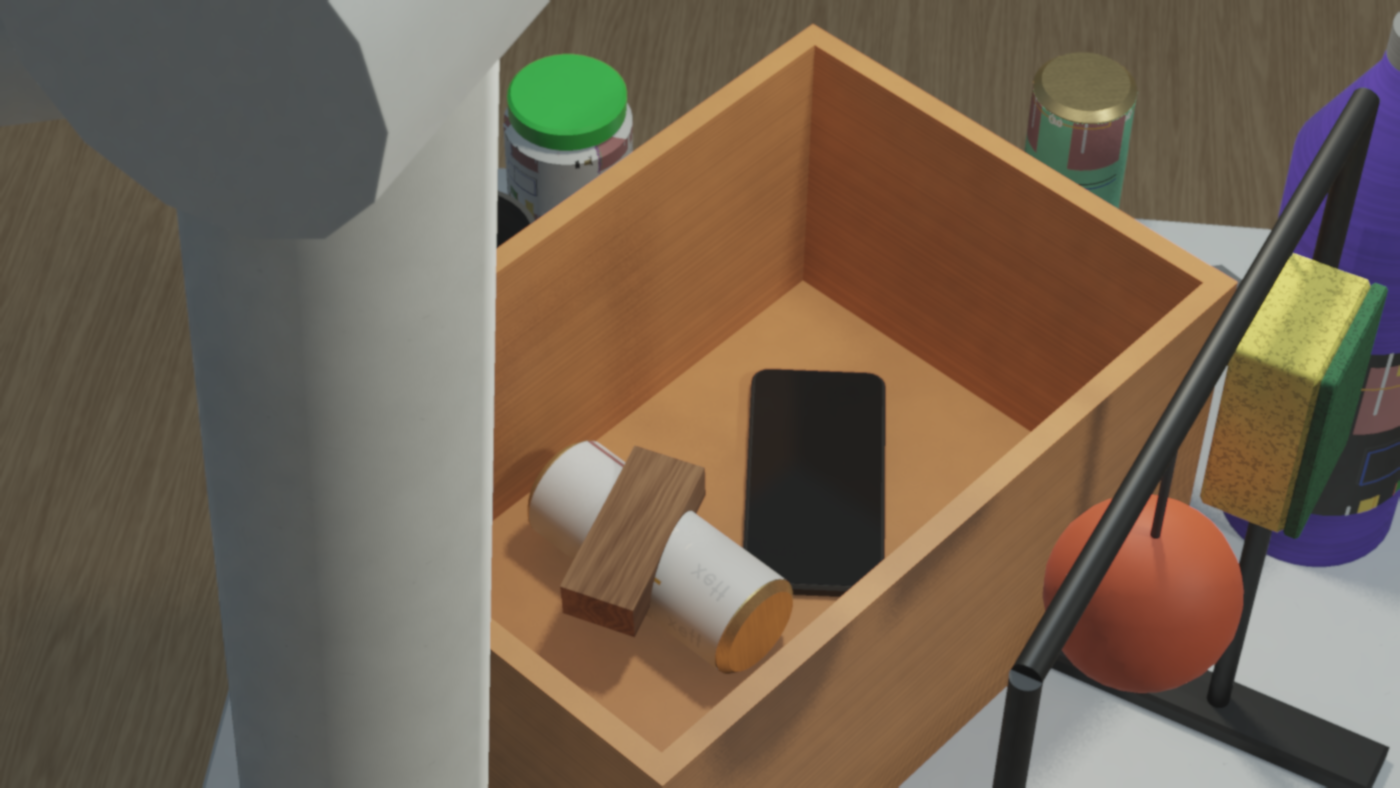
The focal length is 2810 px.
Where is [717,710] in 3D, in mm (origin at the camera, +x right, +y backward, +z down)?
(7, -1123, 126)

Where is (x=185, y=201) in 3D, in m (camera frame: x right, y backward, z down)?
(-0.111, -0.609, -0.042)

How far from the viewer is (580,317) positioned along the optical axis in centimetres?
136.3

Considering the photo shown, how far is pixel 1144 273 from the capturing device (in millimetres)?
1311

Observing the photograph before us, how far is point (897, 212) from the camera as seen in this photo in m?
1.422

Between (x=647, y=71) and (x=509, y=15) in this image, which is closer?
(x=509, y=15)

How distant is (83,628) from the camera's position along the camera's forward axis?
225.1cm

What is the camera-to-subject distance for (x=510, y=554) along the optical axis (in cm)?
138.9

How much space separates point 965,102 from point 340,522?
2.022 meters

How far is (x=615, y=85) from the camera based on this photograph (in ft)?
4.806

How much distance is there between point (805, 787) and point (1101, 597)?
27.1cm

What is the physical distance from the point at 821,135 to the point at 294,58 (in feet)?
2.914

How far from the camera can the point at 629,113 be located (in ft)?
4.850

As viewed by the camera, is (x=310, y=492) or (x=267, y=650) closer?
(x=310, y=492)

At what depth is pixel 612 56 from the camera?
2718 mm

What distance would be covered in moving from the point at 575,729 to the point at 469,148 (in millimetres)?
528

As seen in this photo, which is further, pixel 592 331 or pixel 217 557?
pixel 592 331
